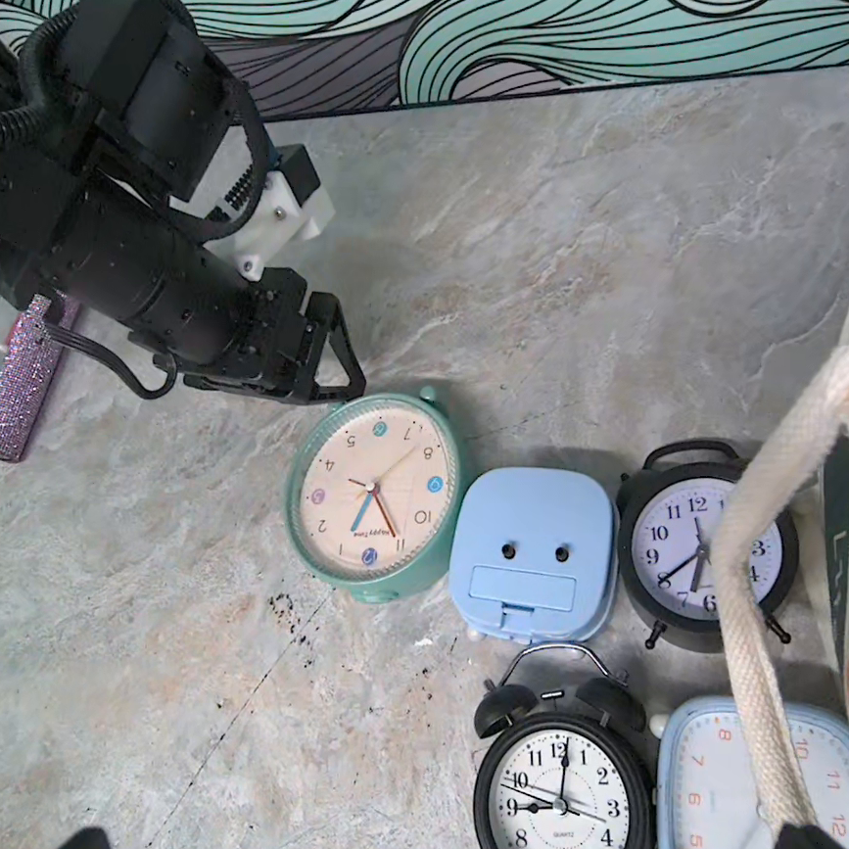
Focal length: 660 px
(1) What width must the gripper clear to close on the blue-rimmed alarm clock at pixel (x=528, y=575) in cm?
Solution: 8.8 centimetres
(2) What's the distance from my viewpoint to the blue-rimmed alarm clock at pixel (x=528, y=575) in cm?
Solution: 35.8 centimetres
